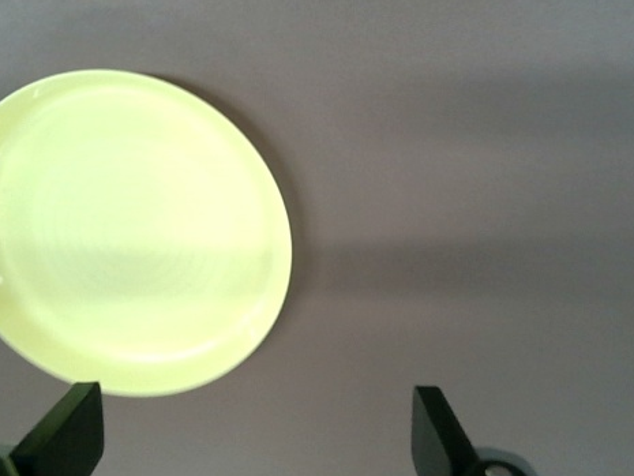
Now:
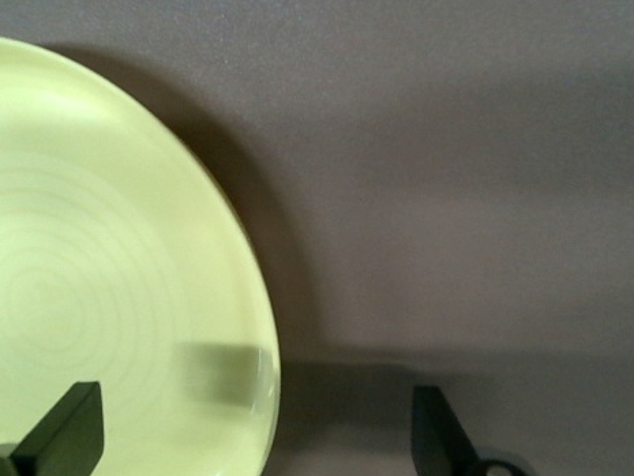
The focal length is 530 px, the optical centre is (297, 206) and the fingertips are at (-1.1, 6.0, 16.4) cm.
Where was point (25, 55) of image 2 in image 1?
[127, 79]
